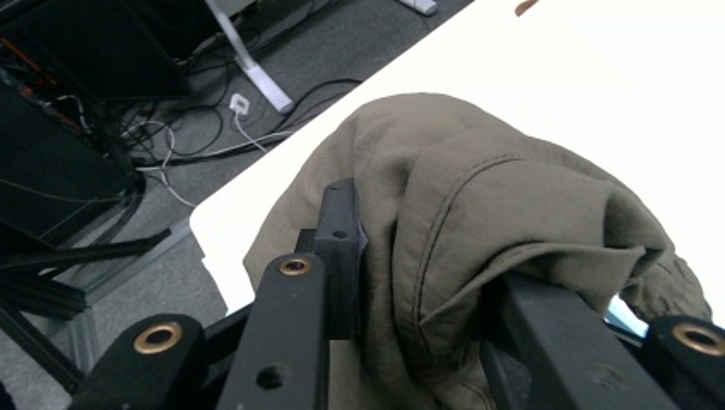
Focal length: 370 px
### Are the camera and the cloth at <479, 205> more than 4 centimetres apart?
Yes

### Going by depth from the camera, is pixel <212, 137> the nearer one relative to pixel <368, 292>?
No

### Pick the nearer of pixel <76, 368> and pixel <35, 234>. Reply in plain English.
Of pixel <76, 368> and pixel <35, 234>, the shallower in depth is pixel <76, 368>.

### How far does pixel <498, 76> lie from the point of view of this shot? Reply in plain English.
The image puts pixel <498, 76> at a depth of 44.2 centimetres.

